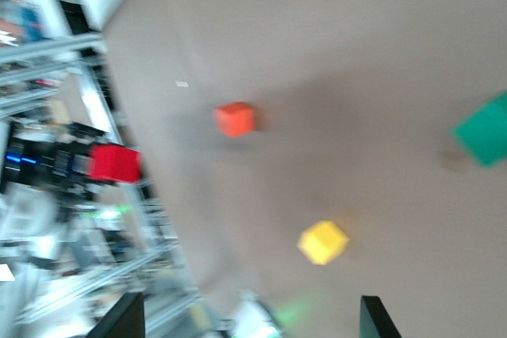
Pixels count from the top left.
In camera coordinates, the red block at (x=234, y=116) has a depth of 71.3 cm.
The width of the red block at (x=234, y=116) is 7.8 cm.
